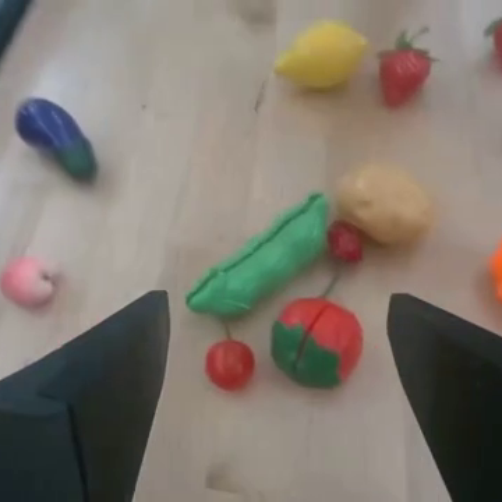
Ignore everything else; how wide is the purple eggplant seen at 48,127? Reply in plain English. Probably around 3.0 centimetres.
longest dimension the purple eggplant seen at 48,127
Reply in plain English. It comes to about 6.6 centimetres.
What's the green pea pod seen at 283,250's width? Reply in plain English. Probably around 3.0 centimetres.
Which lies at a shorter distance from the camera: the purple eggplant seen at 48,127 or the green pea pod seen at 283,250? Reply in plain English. That's the green pea pod.
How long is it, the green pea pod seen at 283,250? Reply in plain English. 8.7 centimetres or so.
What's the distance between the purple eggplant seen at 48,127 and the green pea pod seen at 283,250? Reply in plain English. Somewhere around 18.3 centimetres.
